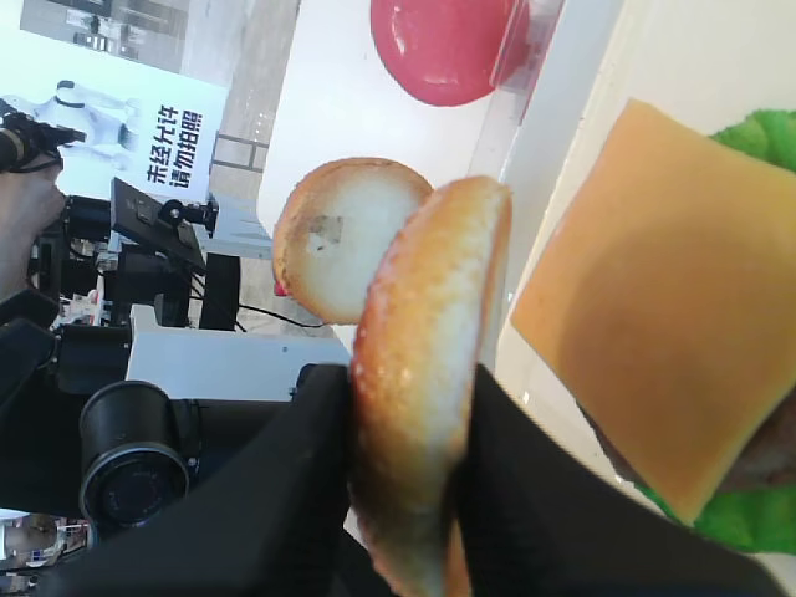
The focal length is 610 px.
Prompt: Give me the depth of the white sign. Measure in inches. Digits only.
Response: 99.9

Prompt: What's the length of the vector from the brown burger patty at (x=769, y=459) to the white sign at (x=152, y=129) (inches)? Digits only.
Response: 107.3

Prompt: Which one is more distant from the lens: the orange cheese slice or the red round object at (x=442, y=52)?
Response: red round object

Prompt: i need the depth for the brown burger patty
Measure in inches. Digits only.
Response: 5.6

